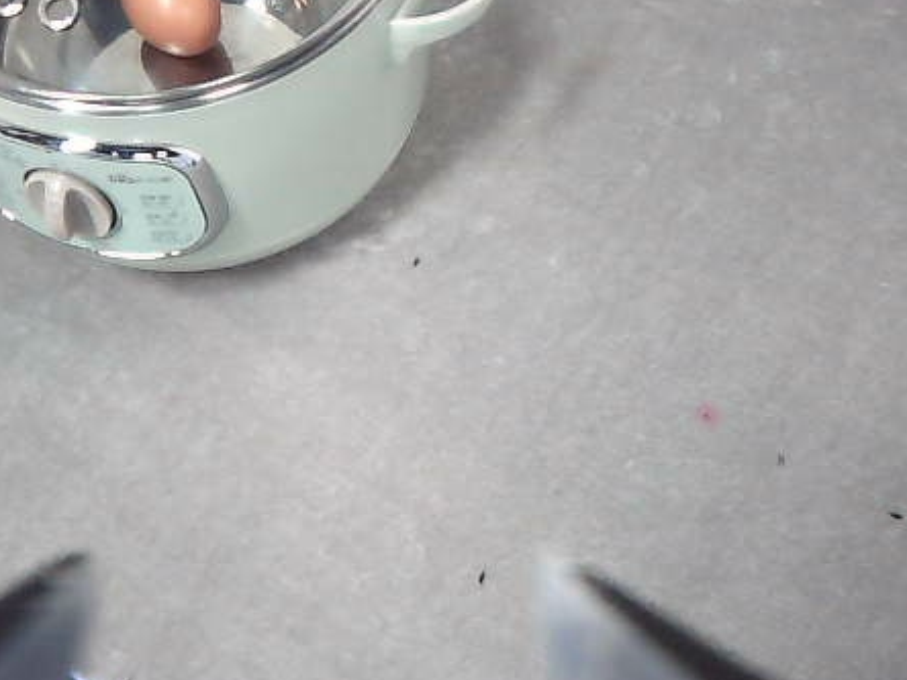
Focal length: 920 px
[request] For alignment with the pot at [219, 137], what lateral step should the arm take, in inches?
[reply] 1.8 inches left
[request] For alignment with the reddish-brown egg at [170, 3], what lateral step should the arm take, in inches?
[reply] 2.9 inches left
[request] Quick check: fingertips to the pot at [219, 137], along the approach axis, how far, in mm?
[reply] 265 millimeters
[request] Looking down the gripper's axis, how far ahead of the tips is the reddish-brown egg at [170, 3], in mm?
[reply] 348 millimeters
